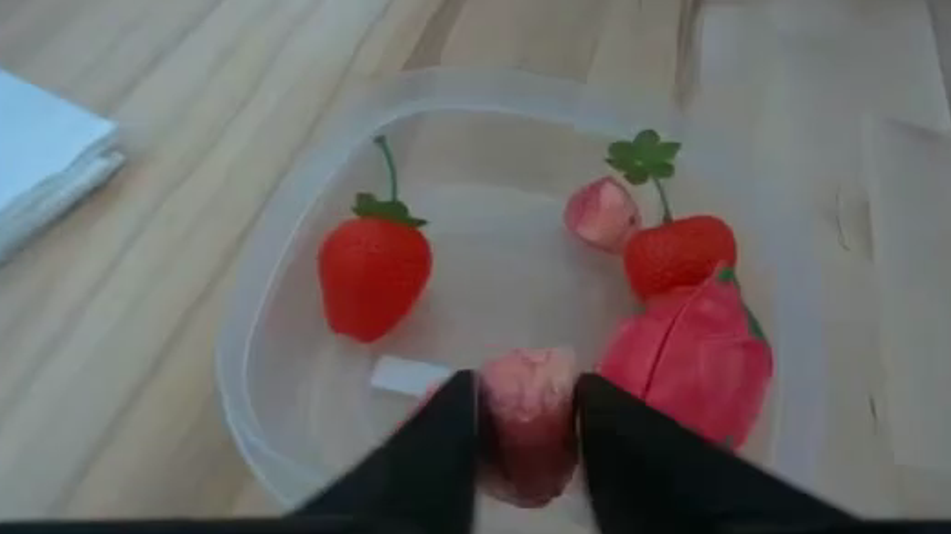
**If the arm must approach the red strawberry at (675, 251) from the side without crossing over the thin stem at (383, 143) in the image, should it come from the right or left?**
right

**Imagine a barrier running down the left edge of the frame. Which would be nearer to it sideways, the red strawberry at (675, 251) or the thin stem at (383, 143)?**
the thin stem

